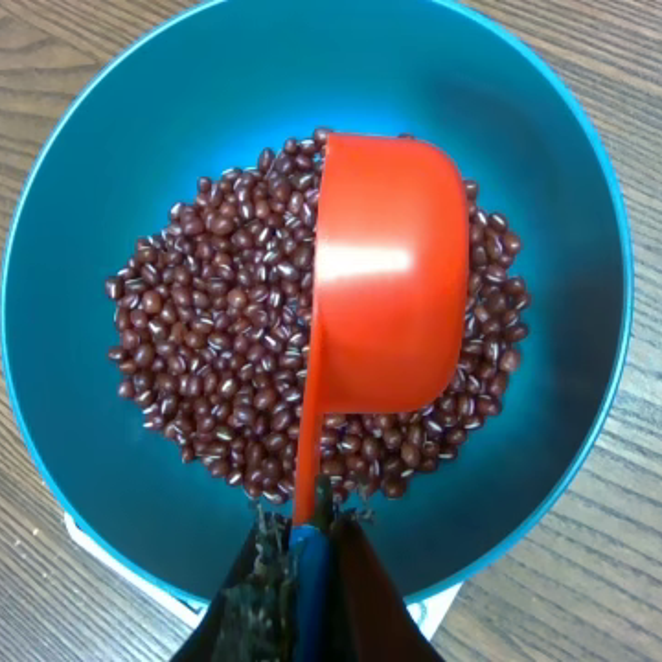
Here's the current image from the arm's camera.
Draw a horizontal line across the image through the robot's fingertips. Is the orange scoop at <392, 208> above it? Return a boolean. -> True.
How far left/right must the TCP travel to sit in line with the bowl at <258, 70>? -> 2 centimetres left.
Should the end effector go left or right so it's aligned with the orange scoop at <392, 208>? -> Right.
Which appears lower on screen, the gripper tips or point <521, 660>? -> Point <521, 660> is lower in the photo.
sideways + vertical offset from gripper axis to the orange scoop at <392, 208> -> 1 centimetre right, then 5 centimetres up.
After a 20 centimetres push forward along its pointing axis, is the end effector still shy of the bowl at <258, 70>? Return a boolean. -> False
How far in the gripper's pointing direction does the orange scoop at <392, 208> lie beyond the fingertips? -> Approx. 4 centimetres.
